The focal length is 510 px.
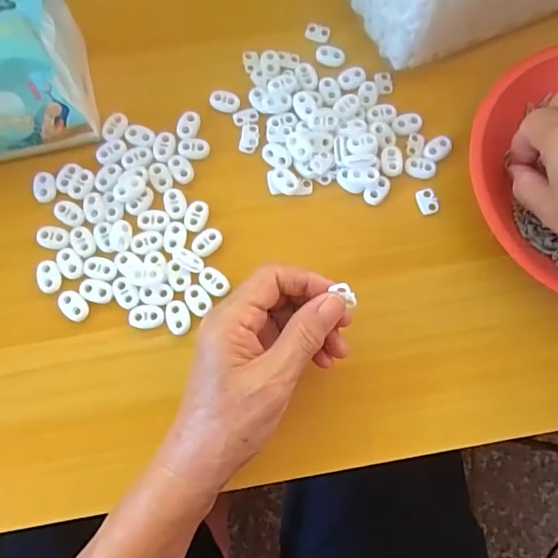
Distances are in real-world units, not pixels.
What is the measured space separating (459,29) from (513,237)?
0.148 m

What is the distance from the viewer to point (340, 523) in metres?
0.394

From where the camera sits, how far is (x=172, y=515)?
0.265 m

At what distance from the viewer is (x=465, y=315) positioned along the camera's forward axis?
1.145 ft

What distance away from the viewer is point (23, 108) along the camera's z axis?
0.322 metres

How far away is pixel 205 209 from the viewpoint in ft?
1.163

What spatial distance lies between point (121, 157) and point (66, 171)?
0.039m

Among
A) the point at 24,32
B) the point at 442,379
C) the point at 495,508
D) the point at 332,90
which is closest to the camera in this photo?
the point at 24,32

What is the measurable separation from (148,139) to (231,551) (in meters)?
0.662

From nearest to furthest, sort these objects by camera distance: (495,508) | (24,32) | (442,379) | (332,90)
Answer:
1. (24,32)
2. (442,379)
3. (332,90)
4. (495,508)

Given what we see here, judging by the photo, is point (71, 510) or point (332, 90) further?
point (332, 90)

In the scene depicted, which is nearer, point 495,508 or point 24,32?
point 24,32

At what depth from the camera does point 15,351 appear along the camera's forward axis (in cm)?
32.5

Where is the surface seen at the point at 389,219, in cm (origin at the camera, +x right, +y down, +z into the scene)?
(7.9, -4.3, 36.2)

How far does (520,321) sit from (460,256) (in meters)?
0.059

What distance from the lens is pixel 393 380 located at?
0.344 metres

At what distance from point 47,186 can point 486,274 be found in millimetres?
313

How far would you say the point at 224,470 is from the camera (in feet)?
0.880

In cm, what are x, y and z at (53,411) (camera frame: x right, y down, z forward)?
(-13.9, 8.2, 31.2)

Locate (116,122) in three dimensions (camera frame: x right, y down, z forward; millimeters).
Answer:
(-118, -113, 366)

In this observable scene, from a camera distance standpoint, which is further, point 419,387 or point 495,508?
point 495,508

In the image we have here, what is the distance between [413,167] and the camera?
0.362m

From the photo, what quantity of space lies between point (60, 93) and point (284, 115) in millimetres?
151
